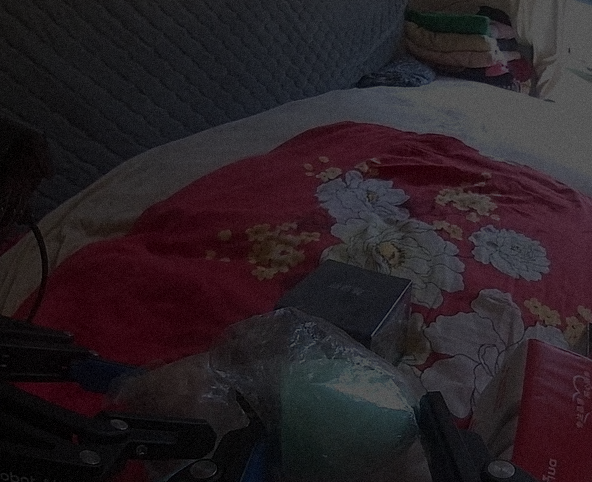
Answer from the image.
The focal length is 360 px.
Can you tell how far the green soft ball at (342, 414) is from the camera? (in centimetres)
9.0
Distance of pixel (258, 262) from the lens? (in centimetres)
40.2
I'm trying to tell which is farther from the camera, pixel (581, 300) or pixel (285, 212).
pixel (285, 212)
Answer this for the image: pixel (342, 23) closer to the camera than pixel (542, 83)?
yes
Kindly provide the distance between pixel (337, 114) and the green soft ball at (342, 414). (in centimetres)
87.5
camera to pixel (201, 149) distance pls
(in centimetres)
70.2
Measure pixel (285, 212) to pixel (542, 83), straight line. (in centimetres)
241.4
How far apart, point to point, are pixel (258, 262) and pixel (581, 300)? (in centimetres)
36.2
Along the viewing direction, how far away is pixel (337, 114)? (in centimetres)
88.0
